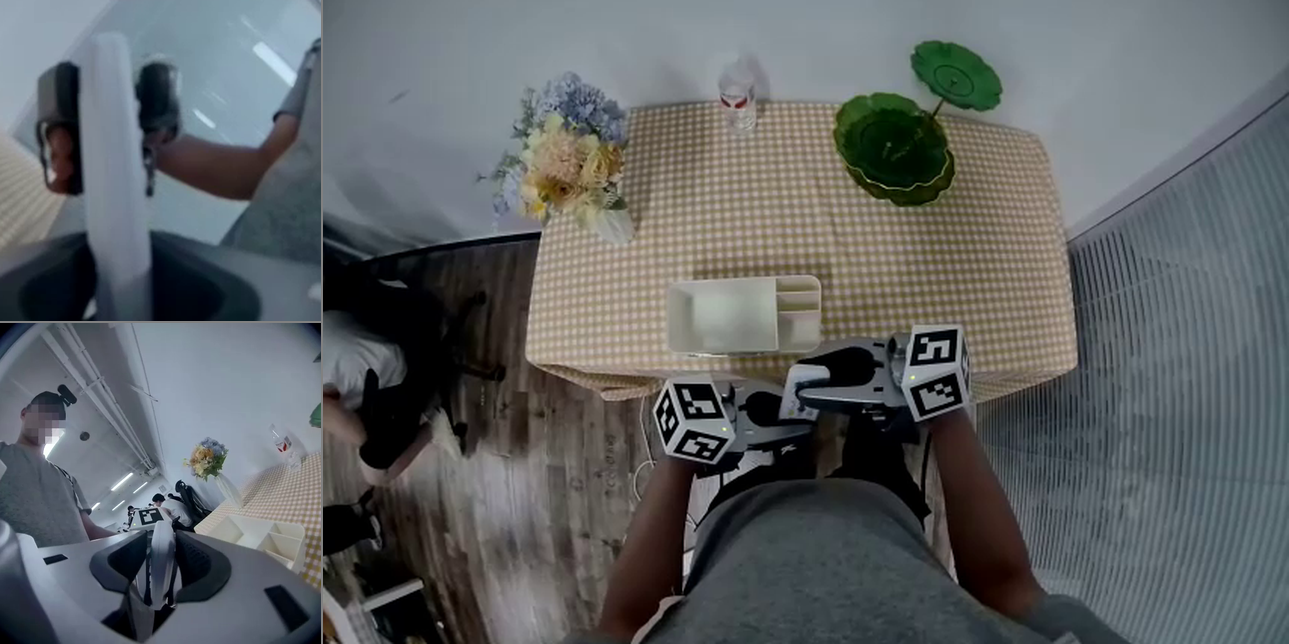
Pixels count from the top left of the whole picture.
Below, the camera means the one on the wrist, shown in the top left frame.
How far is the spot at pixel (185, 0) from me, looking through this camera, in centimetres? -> approximately 73.1 cm
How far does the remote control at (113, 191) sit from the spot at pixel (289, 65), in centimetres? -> approximately 112.5 cm
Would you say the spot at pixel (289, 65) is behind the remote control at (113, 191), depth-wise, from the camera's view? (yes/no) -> yes
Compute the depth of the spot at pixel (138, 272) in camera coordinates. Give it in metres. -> approximately 0.079 m
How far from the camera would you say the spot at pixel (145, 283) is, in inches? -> approximately 3.2 in
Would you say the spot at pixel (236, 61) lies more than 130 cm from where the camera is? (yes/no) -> no
